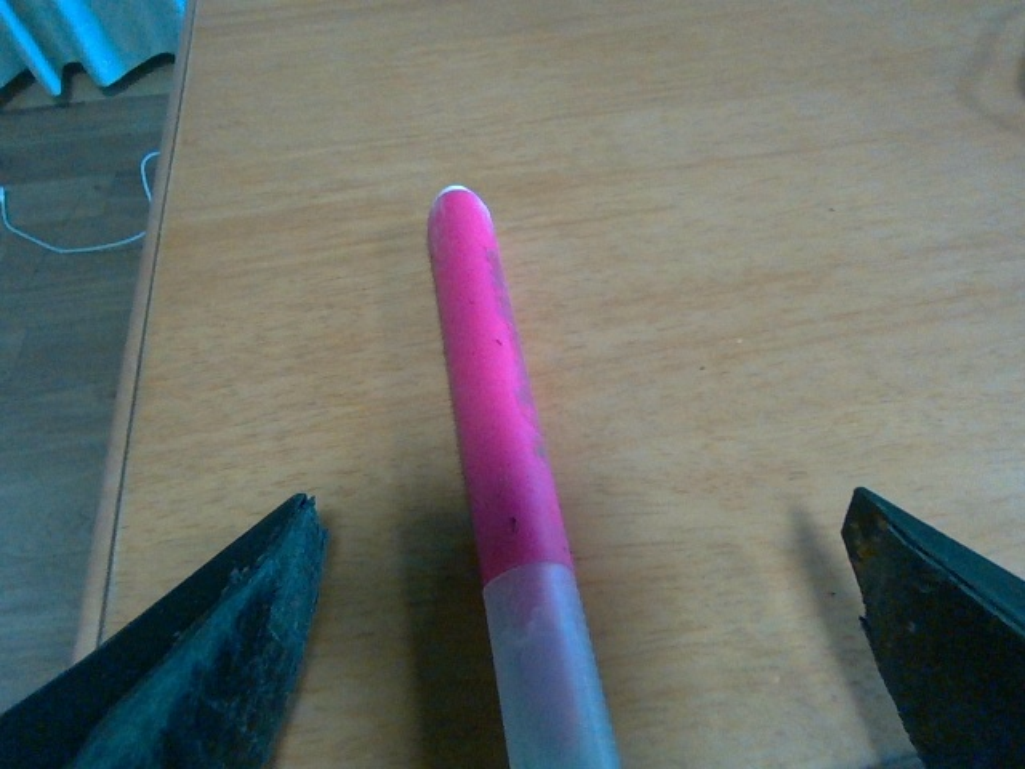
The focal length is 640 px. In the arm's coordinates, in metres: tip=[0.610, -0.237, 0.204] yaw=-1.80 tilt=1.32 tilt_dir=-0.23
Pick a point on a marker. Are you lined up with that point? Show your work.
Marker: pixel (498, 417)
Spot straight below the gripper: (566, 539)
Gap right in the picture ~ -0.011 m
Gap up in the picture ~ 0.023 m
Picture right, in the arm's axes = (cos(yaw), sin(yaw)) = (cos(-1.80), sin(-1.80)) = (-0.227, -0.974)
Picture up, in the arm's axes = (-sin(yaw), cos(yaw)) = (0.974, -0.227)
Move = gap right * picture right + gap up * picture up = -0.011 * (-0.227, -0.974) + 0.023 * (0.974, -0.227) = (0.025, 0.005) m
Target = tip + move = (0.610, -0.237) + (0.025, 0.005) = (0.635, -0.232) m
Length of the move = sqrt(0.025**2 + 0.005**2) = 0.025 m
Lined up (within 0.02 m)? 0.025 >= 0.02, so no
